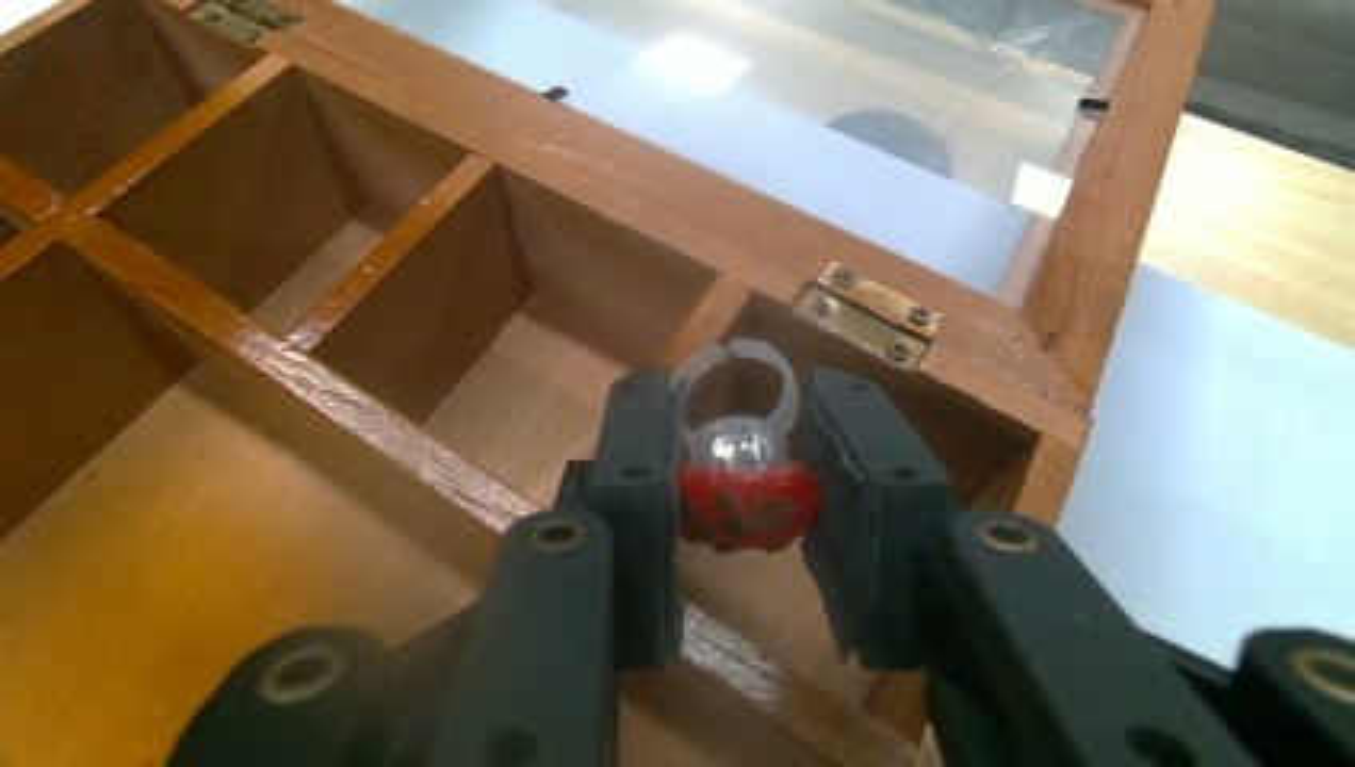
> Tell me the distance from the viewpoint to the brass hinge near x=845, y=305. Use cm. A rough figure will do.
13 cm
